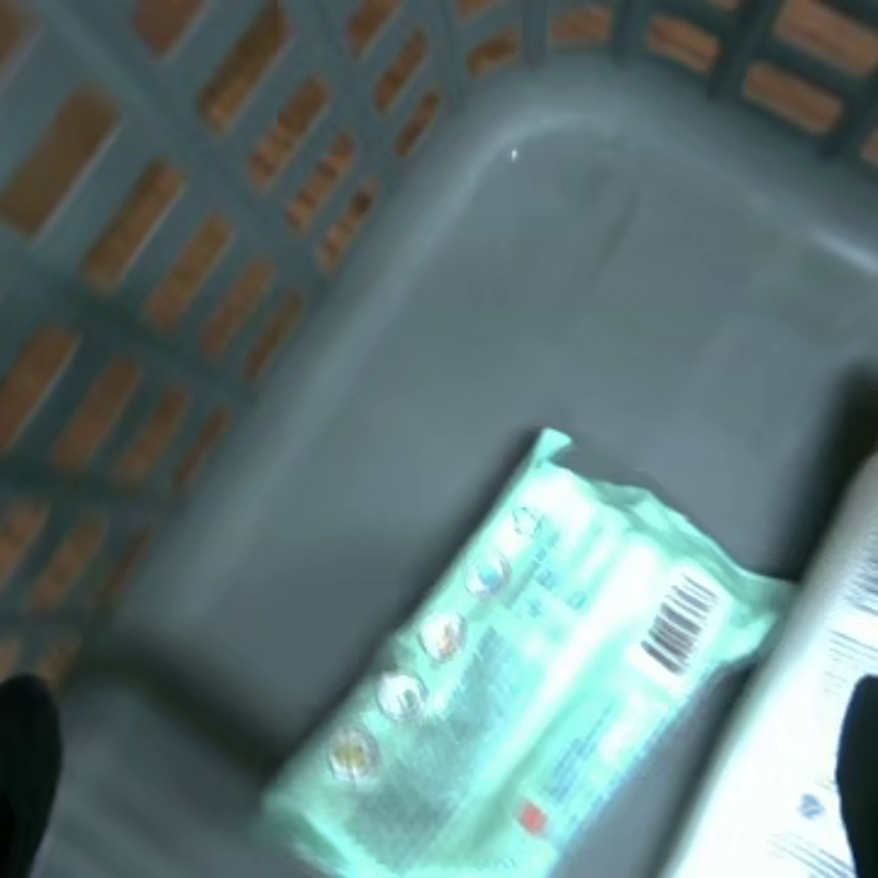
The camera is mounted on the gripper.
<question>Is the robot hand farther left than the crinkled pale-green packet? Format: JSON</question>
<answer>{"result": true}</answer>
<question>Say the robot moves its gripper 13 centimetres forward in the direction it's pointing. Would the fingertips end up short of where they'd be level with the crinkled pale-green packet? Format: JSON</question>
<answer>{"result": false}</answer>
